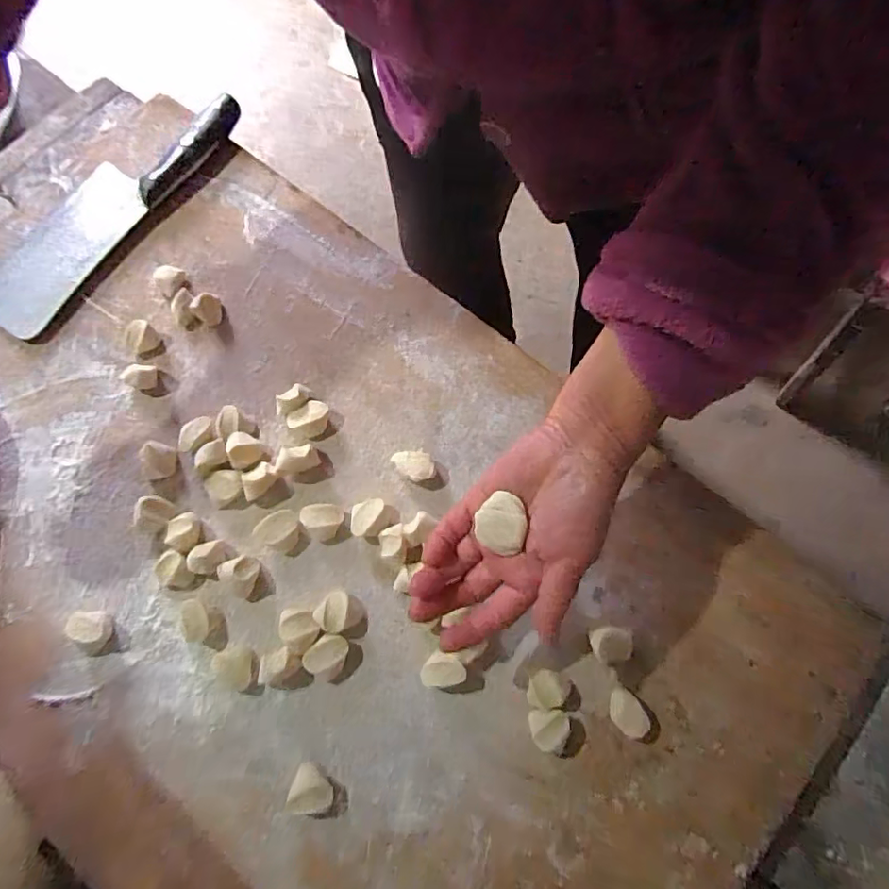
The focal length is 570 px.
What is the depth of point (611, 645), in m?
0.40
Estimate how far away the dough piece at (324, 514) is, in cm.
42.8
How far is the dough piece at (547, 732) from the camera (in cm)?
38.9
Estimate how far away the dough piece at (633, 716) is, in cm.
39.1
